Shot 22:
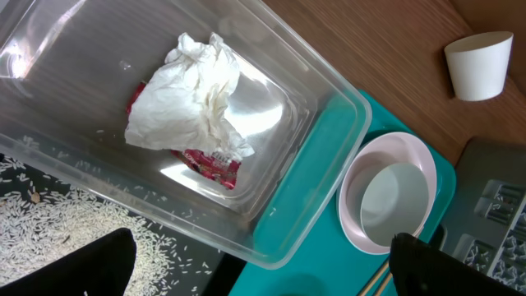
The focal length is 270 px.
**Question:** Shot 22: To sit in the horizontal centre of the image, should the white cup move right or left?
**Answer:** Left

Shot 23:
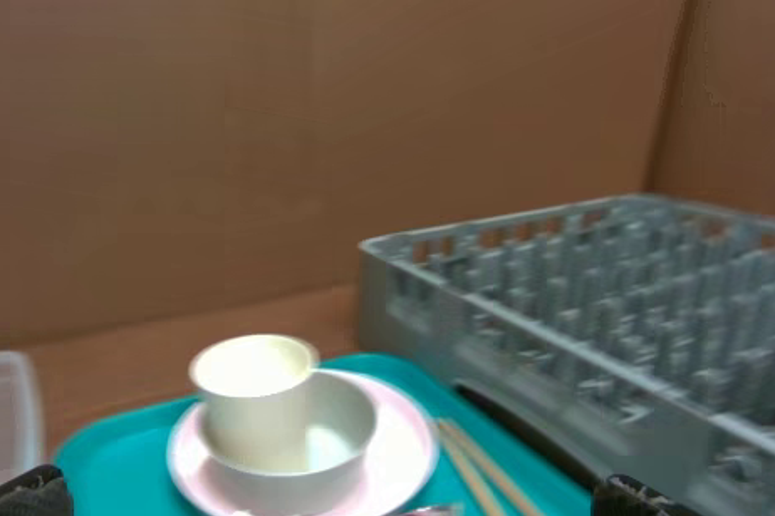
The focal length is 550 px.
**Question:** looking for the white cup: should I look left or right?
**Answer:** Left

